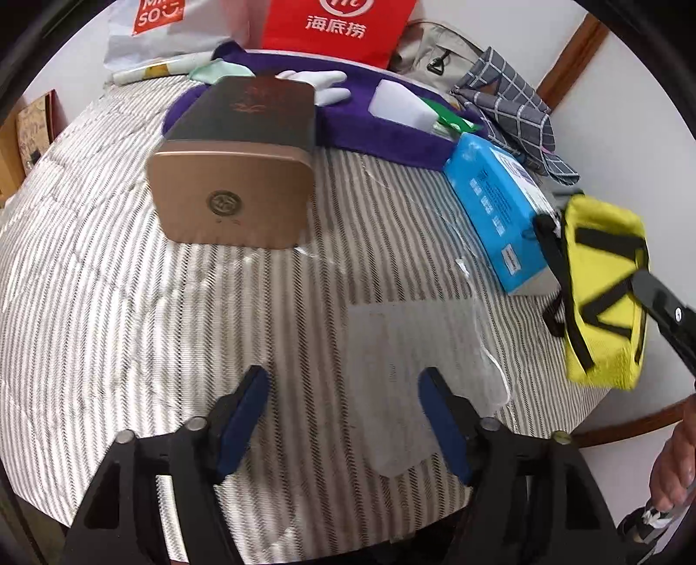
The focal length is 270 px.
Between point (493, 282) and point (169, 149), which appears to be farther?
point (493, 282)

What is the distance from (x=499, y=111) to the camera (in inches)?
11.58

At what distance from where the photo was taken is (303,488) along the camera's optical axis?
0.103 meters

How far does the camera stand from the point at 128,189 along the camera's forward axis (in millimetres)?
138

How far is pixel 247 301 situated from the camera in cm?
13.4

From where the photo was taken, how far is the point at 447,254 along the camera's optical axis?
0.636 feet

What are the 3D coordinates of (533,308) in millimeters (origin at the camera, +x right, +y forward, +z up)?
(181, 209, -6)

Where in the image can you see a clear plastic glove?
(413, 374)

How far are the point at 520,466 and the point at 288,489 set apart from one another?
0.324 ft

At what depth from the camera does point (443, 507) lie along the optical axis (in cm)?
11.4

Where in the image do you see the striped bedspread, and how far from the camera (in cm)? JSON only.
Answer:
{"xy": [131, 304], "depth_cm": 11.2}

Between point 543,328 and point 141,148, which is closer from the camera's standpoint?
point 141,148

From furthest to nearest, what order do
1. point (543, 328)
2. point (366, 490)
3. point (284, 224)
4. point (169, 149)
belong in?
point (543, 328) > point (284, 224) > point (366, 490) > point (169, 149)

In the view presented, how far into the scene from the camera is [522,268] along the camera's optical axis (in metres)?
0.171

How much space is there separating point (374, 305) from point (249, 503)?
12.7 cm

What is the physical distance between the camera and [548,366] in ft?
0.612

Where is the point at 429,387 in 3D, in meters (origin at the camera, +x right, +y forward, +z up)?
(0.035, 0.102, -0.035)

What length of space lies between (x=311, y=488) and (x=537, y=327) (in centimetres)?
22.7

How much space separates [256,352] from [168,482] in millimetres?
83
